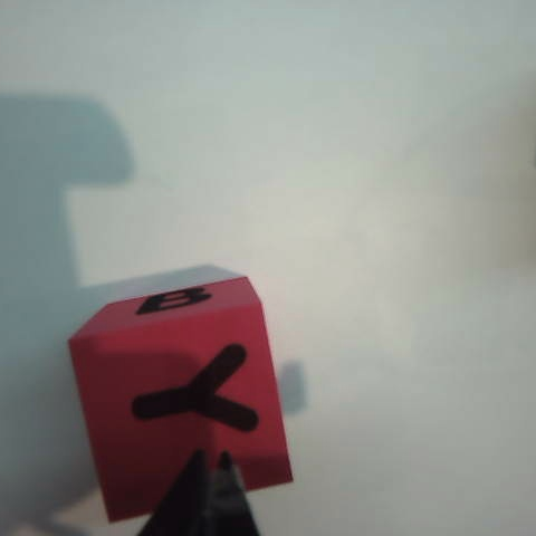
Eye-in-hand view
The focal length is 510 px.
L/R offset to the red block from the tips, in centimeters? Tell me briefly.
Looks like 1.3 centimetres left.

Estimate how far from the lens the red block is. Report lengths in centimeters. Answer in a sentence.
It's about 13.2 centimetres away.

